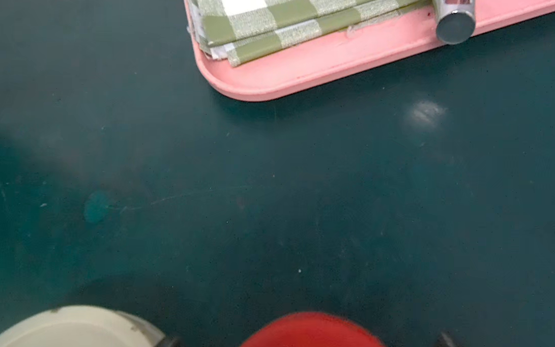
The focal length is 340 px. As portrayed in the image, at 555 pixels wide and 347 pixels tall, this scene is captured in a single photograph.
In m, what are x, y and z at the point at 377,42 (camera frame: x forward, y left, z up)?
(0.185, -0.056, 0.068)

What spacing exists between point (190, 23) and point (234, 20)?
1.08 inches

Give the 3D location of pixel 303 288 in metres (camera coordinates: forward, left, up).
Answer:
(0.137, -0.011, -0.042)

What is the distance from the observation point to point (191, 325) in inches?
5.31

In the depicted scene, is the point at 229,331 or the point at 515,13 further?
the point at 515,13

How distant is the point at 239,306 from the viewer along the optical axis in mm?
136

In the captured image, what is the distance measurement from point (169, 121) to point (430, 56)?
0.482 ft

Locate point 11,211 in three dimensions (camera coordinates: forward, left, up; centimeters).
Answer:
(17.0, 12.3, -1.6)

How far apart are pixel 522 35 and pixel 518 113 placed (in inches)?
2.19

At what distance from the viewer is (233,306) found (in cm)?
13.6

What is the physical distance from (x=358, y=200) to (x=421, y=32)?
101mm

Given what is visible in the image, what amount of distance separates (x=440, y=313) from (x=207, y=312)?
0.291 ft

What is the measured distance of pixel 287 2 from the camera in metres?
0.20

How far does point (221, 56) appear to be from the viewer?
191mm

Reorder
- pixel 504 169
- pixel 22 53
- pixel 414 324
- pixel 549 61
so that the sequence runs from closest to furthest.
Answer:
pixel 414 324 → pixel 504 169 → pixel 549 61 → pixel 22 53

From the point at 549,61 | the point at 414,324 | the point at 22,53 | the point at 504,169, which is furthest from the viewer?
the point at 22,53

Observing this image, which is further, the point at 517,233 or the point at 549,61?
the point at 549,61

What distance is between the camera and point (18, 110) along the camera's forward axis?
0.658 ft

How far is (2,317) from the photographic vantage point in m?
0.15

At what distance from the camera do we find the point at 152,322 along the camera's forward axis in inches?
5.41

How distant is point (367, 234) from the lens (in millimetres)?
143

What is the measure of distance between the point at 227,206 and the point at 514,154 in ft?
0.44
